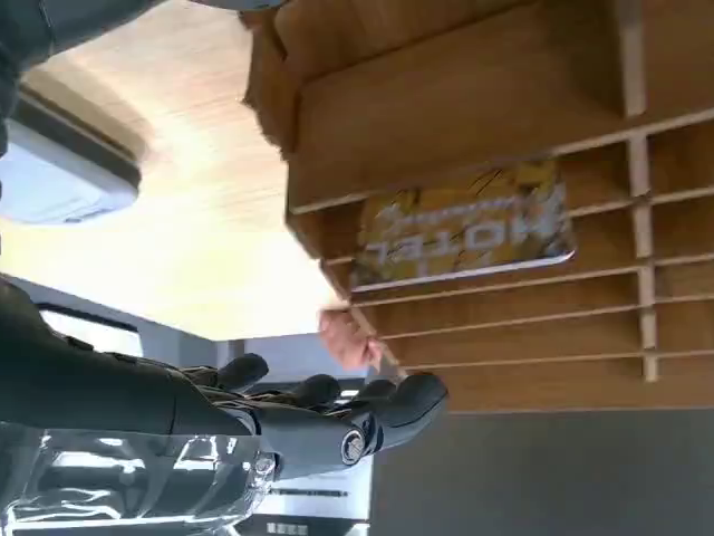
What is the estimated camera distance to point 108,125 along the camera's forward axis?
232 mm

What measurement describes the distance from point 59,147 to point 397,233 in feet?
0.569

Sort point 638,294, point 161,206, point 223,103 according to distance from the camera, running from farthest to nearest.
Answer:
point 161,206 → point 223,103 → point 638,294

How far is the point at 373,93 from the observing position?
0.504ft

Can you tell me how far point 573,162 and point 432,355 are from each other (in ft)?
0.328

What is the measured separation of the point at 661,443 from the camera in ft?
1.090

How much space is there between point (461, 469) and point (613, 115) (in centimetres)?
30.7

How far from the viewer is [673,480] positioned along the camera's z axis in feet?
1.049

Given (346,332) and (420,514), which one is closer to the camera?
(420,514)

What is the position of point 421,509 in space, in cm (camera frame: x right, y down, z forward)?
(4.7, 17.9, 35.7)

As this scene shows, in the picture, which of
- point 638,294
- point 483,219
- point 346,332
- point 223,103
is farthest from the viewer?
point 346,332

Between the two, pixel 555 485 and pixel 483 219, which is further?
pixel 555 485

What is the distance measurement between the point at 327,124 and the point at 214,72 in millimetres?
79

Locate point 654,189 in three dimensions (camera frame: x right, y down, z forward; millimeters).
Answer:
(79, -21, 134)

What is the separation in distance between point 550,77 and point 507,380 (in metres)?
0.135

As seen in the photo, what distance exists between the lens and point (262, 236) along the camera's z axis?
0.379 m

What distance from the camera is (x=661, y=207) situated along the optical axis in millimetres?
153

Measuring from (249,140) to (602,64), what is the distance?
175mm

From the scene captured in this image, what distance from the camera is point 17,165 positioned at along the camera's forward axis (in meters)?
0.213

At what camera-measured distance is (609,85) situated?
12.2 centimetres

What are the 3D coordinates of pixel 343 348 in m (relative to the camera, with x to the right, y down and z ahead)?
(-0.019, 0.101, 0.600)

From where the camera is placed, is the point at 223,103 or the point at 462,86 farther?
the point at 223,103

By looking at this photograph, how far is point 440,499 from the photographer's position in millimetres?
356
